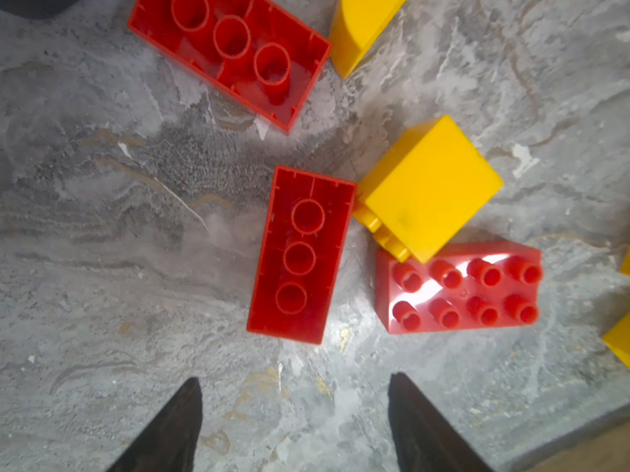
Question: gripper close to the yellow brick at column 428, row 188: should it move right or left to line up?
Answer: right

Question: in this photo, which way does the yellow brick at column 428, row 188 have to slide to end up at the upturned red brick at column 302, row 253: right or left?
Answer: left

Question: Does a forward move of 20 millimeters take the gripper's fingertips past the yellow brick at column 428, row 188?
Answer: No

